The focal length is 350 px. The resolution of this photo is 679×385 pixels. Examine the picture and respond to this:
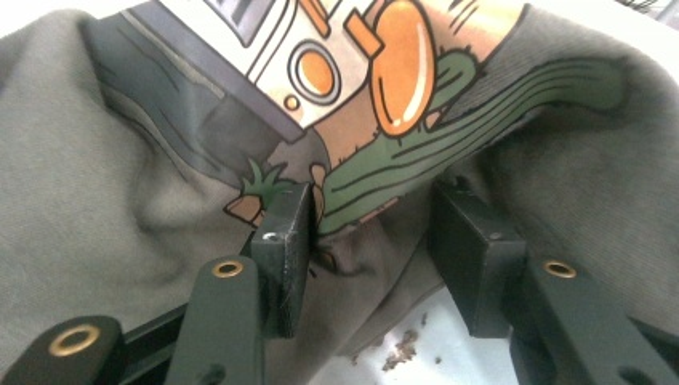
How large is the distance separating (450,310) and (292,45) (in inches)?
3.97

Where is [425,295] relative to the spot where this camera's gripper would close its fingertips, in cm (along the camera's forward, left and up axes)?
(0.1, -1.9, -2.7)

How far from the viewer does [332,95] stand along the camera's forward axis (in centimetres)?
9.5

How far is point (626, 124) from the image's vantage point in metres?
0.070

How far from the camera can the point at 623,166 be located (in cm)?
7.3

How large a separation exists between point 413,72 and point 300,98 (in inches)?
1.27

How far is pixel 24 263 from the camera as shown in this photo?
86mm

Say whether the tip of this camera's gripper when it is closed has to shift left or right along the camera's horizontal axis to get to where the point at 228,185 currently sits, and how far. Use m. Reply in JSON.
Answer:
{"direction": "left", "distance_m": 0.039}

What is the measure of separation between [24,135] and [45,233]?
0.088 feet

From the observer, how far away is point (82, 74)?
9.5 centimetres

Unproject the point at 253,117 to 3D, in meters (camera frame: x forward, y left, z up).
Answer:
(0.086, 0.021, 0.018)

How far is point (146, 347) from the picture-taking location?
61 millimetres

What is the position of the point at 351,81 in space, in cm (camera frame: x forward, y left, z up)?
(9.2, -0.3, 2.9)

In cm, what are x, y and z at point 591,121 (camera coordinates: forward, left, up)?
(7.4, -5.4, 1.5)

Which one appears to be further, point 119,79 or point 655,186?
point 119,79

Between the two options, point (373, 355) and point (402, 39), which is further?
point (373, 355)

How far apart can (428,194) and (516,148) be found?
0.026 metres

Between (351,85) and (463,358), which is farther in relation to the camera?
(463,358)

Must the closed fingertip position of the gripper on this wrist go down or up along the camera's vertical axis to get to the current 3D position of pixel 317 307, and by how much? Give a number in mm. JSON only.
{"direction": "down", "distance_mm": 24}

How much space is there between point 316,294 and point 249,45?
7.0cm

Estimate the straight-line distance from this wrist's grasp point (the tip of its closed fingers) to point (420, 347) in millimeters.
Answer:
50

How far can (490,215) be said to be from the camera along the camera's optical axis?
8.0 cm

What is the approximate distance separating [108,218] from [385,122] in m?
0.078

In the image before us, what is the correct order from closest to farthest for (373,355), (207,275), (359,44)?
1. (207,275)
2. (359,44)
3. (373,355)

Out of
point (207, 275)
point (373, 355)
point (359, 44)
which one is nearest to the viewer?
point (207, 275)

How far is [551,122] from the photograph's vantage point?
7.9 cm

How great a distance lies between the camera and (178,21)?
0.092m
